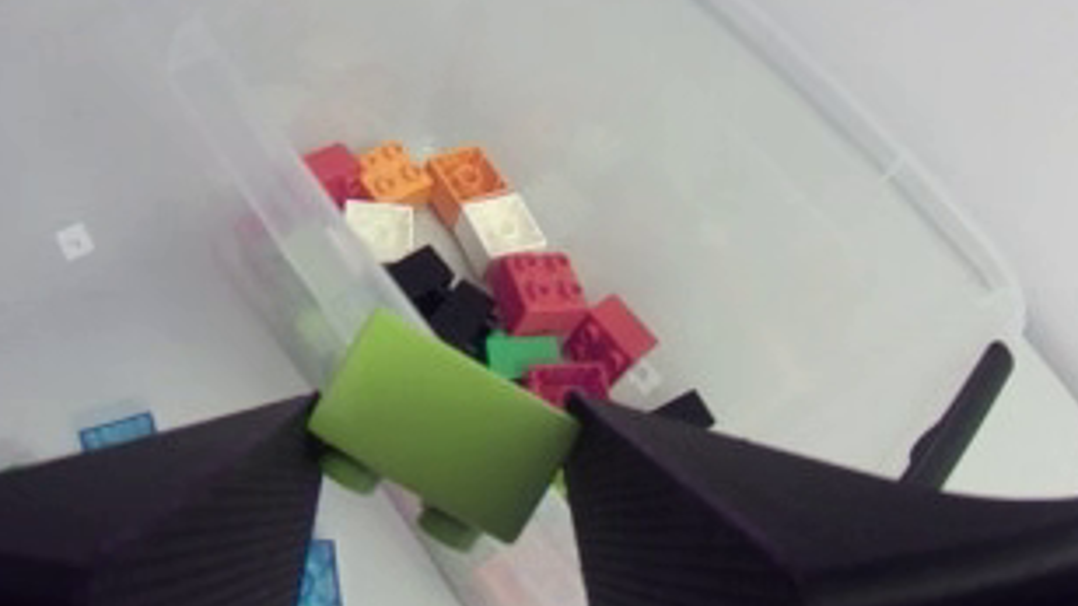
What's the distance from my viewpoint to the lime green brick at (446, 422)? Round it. 0.10 m
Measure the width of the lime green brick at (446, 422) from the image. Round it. 0.02 m
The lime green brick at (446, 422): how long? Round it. 0.03 m
